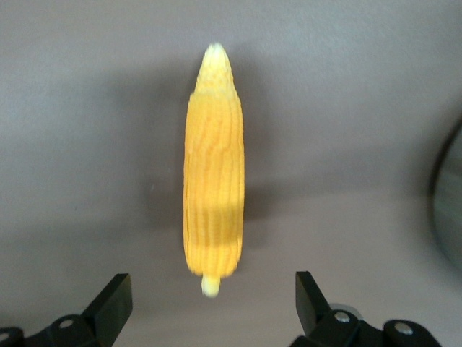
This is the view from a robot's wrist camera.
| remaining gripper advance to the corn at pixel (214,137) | 0.04 m |
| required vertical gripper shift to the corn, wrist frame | Up 0.08 m |
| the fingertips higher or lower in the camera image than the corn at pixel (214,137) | Lower |
